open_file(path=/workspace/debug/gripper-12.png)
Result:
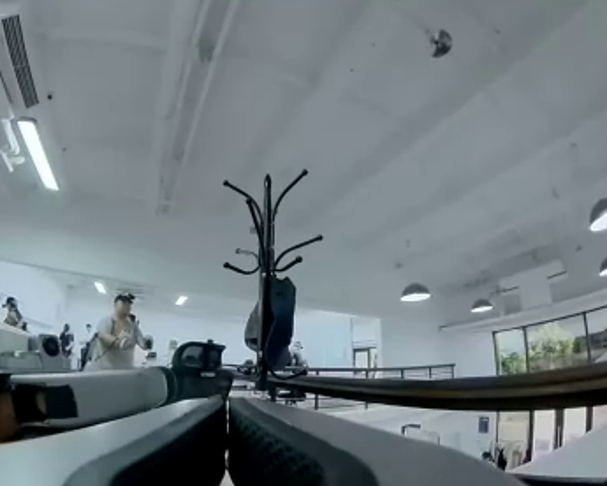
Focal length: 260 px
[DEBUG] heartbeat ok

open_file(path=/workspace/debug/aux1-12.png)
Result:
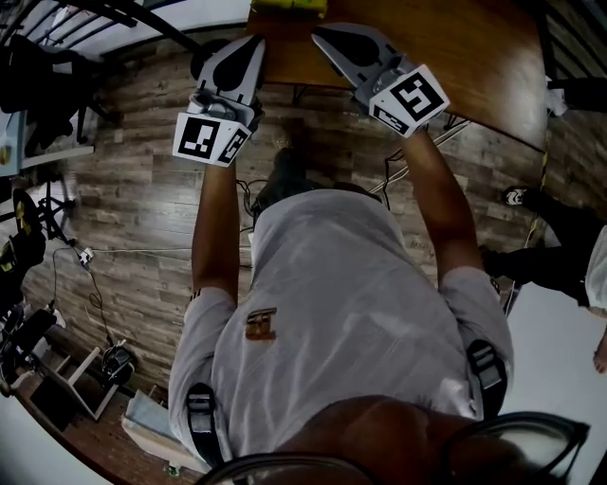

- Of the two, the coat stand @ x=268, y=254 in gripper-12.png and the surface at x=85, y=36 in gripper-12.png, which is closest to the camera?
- The coat stand @ x=268, y=254 in gripper-12.png
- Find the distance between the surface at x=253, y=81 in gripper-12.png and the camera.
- About 9.9 feet
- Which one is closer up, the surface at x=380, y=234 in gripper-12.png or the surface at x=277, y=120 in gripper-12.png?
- The surface at x=277, y=120 in gripper-12.png
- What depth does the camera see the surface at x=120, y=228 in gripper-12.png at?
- About 14.6 feet
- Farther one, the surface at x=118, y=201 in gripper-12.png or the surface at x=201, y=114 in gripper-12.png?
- The surface at x=118, y=201 in gripper-12.png
